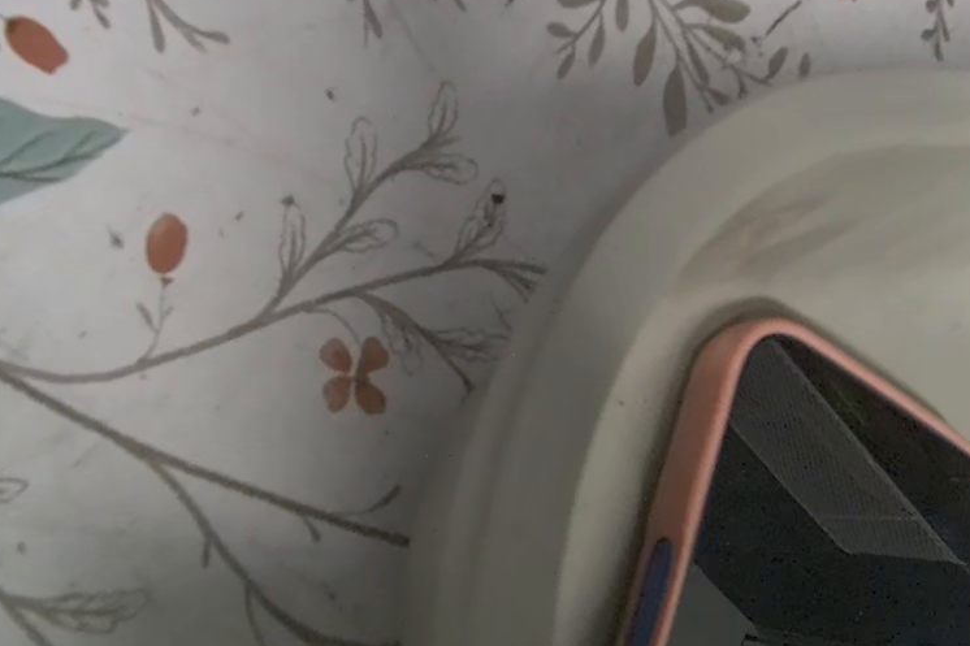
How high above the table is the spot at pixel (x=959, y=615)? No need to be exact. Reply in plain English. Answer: Measured up from the table, the spot at pixel (x=959, y=615) is at 2 cm.
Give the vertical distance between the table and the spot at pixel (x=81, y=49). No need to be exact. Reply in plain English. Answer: The spot at pixel (x=81, y=49) is 0 cm above the table.
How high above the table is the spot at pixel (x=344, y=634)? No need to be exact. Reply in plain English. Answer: The spot at pixel (x=344, y=634) is 0 cm above the table.
